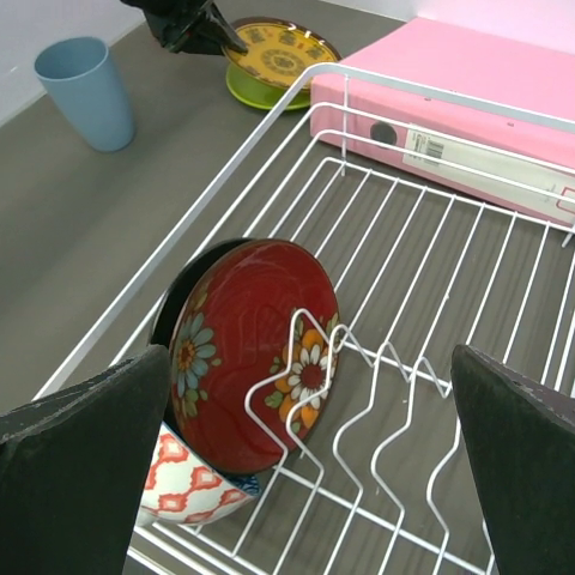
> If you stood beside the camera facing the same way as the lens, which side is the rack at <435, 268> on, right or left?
right
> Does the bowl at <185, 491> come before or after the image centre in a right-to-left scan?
after
